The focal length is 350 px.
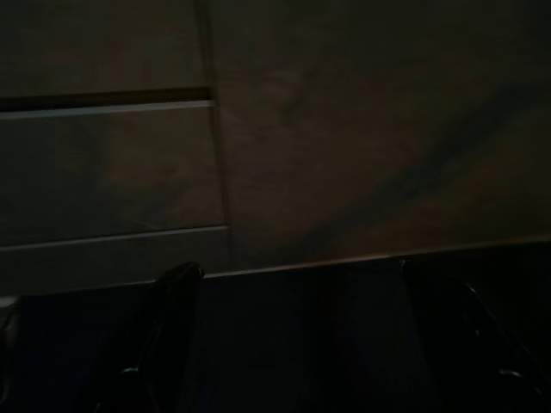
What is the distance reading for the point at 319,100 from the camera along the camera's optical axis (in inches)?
11.65

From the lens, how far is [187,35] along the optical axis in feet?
0.759

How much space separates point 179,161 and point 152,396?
294mm

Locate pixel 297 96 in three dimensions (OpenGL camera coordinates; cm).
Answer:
(1.6, 9.2, -29.0)

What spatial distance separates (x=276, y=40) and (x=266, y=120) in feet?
0.259

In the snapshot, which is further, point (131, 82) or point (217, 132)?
point (217, 132)

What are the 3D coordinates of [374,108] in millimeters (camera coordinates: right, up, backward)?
(85, 87, -310)

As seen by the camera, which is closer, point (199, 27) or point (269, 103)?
point (199, 27)

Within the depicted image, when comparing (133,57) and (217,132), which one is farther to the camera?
(217,132)

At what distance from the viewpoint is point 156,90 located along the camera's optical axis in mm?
268

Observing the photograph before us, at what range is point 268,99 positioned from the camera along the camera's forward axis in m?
0.289

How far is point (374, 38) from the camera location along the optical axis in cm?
25.0

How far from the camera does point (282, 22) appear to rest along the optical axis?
0.757 ft

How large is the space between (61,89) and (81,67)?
0.028 meters

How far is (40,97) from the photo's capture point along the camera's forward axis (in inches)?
10.17

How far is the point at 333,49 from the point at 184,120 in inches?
5.34

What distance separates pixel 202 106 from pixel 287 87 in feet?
0.236

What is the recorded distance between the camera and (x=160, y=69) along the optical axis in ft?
0.825

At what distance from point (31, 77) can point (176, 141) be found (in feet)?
0.376

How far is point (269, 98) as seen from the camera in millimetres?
288

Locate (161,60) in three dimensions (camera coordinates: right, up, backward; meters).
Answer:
(-0.083, 0.103, -0.245)
